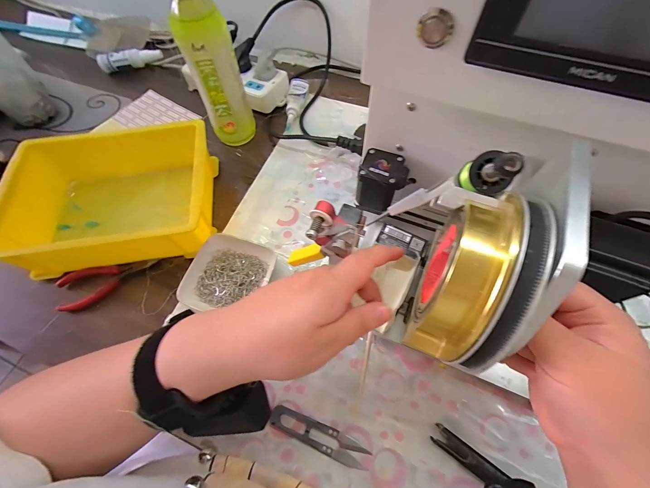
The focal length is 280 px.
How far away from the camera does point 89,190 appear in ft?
1.470

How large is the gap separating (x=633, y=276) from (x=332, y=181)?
33.3 centimetres

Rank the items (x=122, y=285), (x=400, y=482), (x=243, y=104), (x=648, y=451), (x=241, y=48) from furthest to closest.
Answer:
(x=241, y=48) > (x=243, y=104) > (x=122, y=285) > (x=400, y=482) > (x=648, y=451)

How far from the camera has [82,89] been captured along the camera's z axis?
2.214 ft

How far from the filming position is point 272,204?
1.357 ft

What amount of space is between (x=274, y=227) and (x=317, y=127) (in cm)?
20.7

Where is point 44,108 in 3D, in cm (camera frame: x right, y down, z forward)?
(-48.2, -23.2, 48.8)

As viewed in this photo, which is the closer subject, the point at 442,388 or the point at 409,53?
the point at 409,53

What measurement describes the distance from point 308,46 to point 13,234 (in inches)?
20.54

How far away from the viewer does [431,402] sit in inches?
11.61

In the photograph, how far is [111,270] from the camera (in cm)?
36.9

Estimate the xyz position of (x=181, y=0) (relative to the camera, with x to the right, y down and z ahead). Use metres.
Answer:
(-0.156, -0.265, 0.309)

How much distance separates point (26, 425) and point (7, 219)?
10.40 inches

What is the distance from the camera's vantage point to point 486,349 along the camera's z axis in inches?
6.03

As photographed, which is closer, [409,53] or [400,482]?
[409,53]

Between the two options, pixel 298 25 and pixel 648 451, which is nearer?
pixel 648 451

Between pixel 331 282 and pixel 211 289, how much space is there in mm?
208

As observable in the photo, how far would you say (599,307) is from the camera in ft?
0.539

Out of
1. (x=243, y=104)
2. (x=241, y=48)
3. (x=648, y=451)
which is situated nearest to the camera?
(x=648, y=451)

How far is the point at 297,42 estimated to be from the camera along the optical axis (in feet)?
1.694

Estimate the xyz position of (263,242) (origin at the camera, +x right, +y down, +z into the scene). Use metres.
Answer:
(-0.083, -0.002, 0.383)

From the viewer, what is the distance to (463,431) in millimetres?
283

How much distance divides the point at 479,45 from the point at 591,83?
0.218 ft
